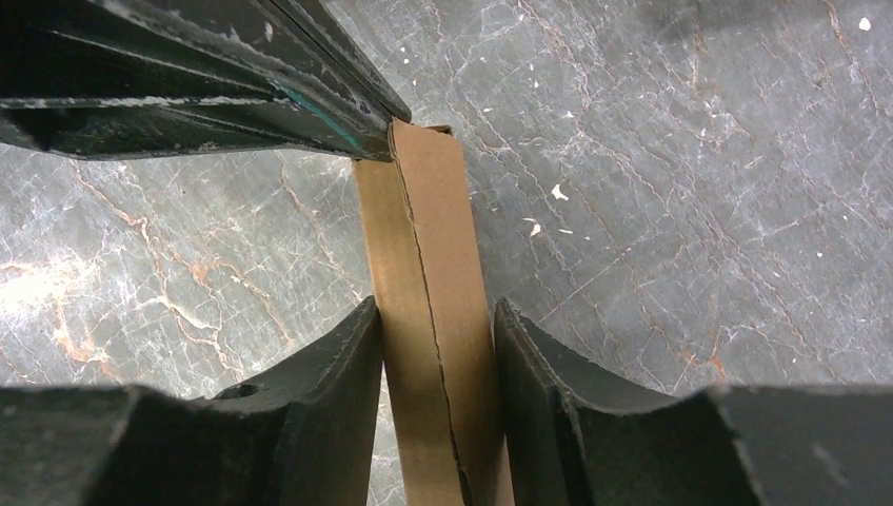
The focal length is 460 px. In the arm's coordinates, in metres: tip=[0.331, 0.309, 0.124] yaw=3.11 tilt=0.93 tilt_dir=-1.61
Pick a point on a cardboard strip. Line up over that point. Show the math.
Cardboard strip: at (414, 189)
Where the gripper would land: (439, 305)
Gap right in the picture: about -0.006 m
Gap up in the picture: about 0.034 m
Picture right, in the arm's axes = (cos(yaw), sin(yaw)) = (cos(3.11), sin(3.11)) = (-1.000, 0.032)
Picture up, in the arm's axes = (-sin(yaw), cos(yaw)) = (-0.032, -1.000)
Move = gap right * picture right + gap up * picture up = -0.006 * (-1.000, 0.032) + 0.034 * (-0.032, -1.000) = (0.005, -0.034) m
Target = tip + move = (0.331, 0.309) + (0.005, -0.034) = (0.336, 0.275) m
Length of the move = sqrt(0.005^2 + (-0.034)^2) = 0.034 m
Lined up already (within 0.02 m)? 0.034 >= 0.02, so no
